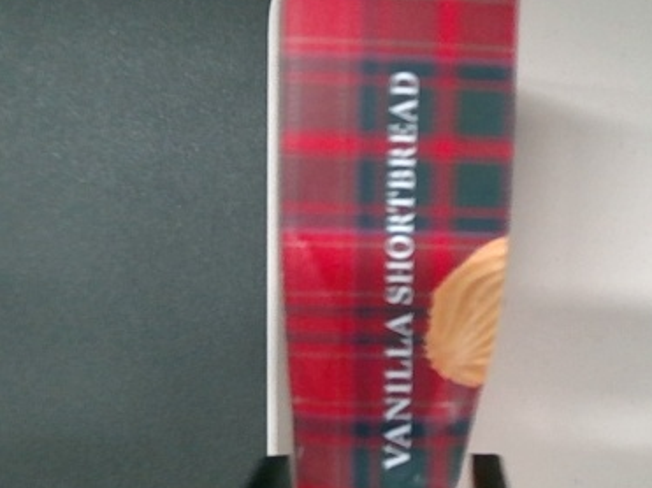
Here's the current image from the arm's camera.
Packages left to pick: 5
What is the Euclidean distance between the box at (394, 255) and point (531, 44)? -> about 124 millimetres
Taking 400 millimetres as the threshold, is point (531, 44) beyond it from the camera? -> no
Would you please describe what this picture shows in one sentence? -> A package of vanilla shortbread with a mostly red tartan design is seen close up, with a dark grey surface to its left and a pale surface to its right.
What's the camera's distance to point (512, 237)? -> about 215 millimetres
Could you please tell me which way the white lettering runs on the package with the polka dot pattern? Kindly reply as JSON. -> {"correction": "The package has a tartan plaid pattern, not polka dots.", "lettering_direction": "vertical, reading from bottom to top"}
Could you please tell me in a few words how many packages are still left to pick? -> 5 packages left.
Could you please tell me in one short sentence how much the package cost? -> I'm sorry, but I can't tell its price from the photo.
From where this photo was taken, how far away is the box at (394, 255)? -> about 122 millimetres
